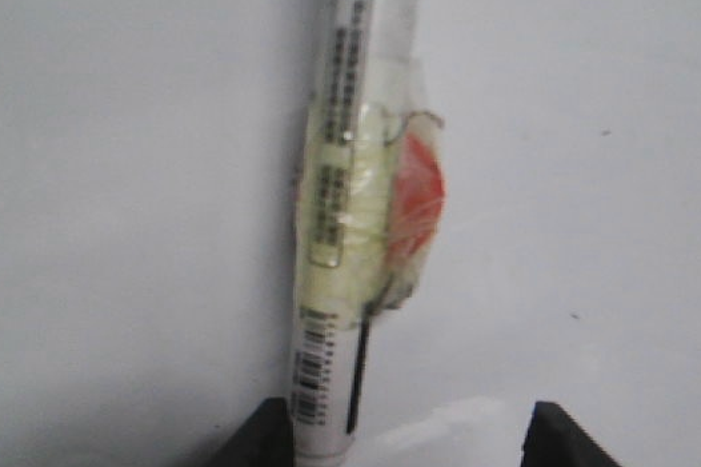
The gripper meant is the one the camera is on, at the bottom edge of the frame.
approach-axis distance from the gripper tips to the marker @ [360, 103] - 0.9 cm
